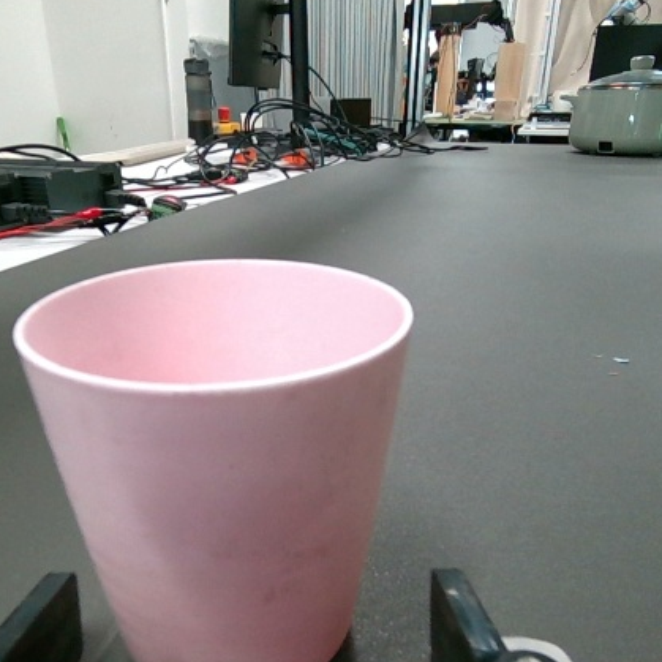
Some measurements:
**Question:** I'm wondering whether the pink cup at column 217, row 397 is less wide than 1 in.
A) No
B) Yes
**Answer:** A

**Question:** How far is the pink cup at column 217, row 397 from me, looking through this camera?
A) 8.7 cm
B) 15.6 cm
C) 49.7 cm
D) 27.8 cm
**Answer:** A

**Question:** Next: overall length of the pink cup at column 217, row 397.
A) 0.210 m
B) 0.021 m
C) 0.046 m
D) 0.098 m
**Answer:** D

